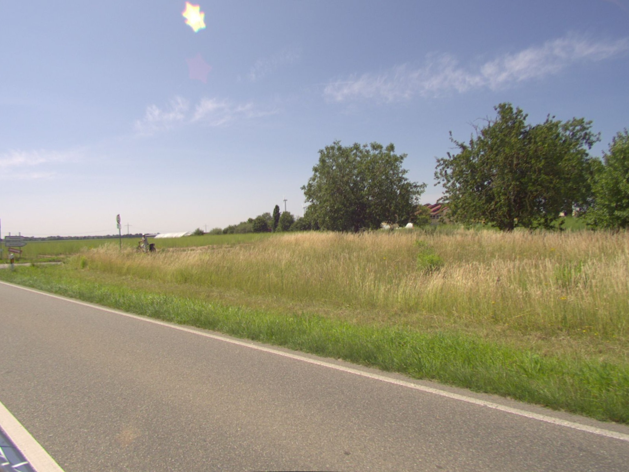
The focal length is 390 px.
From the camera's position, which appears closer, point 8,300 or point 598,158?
point 8,300

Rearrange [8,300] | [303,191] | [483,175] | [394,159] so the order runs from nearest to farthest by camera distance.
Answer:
[8,300] < [483,175] < [394,159] < [303,191]

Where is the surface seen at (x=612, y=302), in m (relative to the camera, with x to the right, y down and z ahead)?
(4.91, 1.06, 6.69)

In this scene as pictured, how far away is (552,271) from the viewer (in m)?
10.7

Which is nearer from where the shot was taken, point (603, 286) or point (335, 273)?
point (603, 286)

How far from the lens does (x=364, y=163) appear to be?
102ft

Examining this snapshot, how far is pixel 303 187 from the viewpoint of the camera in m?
35.7

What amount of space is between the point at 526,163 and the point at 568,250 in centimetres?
1139

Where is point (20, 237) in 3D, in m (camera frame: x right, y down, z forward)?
(-23.89, 0.12, 30.97)

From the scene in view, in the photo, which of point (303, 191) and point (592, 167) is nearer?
point (592, 167)

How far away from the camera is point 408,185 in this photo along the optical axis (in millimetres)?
32340

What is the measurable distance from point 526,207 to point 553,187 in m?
2.04

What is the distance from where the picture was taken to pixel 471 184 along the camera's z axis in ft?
76.9

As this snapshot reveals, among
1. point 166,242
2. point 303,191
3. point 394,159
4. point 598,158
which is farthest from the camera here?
point 166,242

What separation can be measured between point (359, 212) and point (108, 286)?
21.2 meters

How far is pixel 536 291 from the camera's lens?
8.50 meters

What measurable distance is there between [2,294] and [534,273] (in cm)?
1541

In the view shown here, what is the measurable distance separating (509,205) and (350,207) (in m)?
10.9

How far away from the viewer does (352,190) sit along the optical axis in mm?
32212

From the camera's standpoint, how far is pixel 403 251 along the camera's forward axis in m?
17.6

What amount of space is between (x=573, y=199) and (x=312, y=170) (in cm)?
2055

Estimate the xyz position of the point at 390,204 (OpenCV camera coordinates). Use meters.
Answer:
(5.75, -2.30, 30.01)

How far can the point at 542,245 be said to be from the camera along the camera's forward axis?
14834 millimetres
